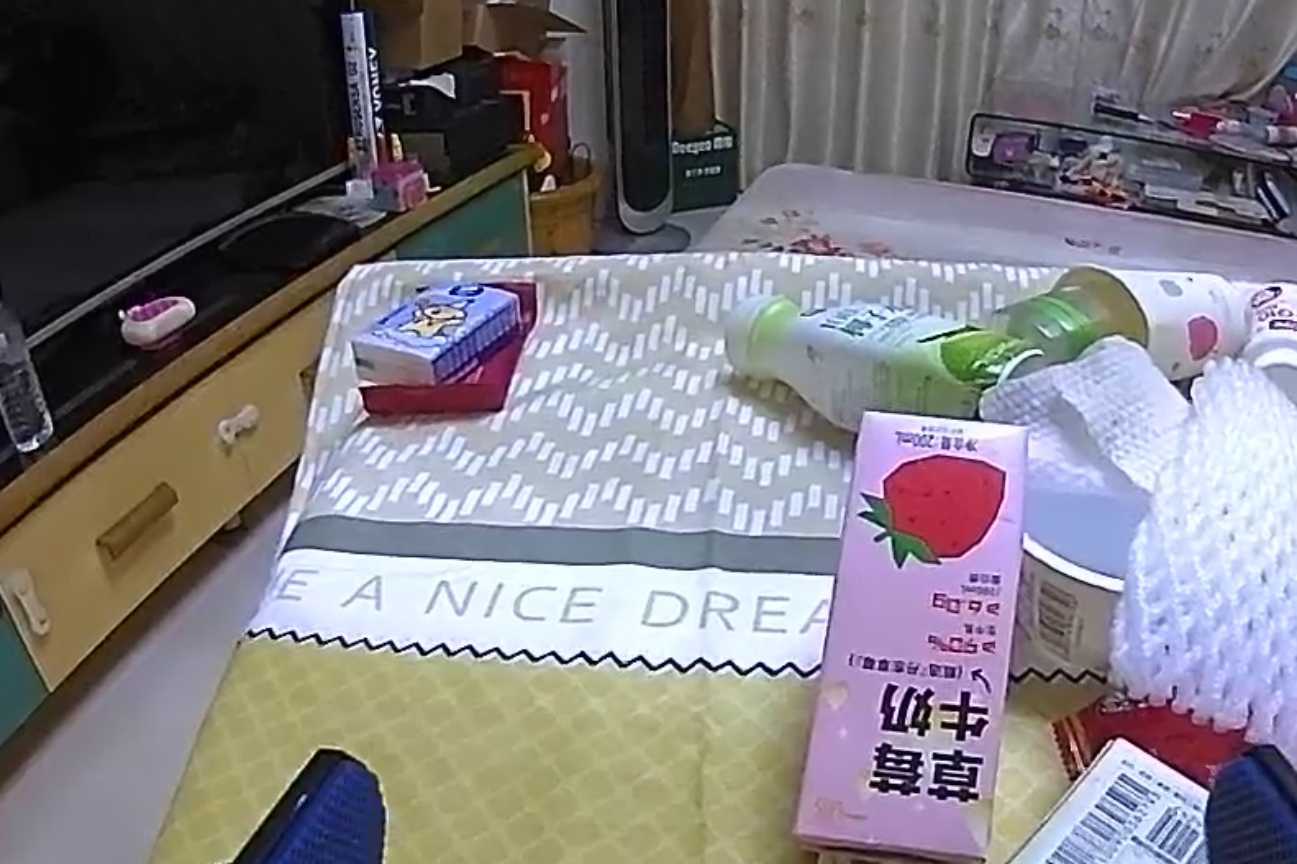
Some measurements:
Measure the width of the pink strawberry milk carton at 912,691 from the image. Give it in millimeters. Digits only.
48

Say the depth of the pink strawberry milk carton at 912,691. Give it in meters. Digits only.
0.251

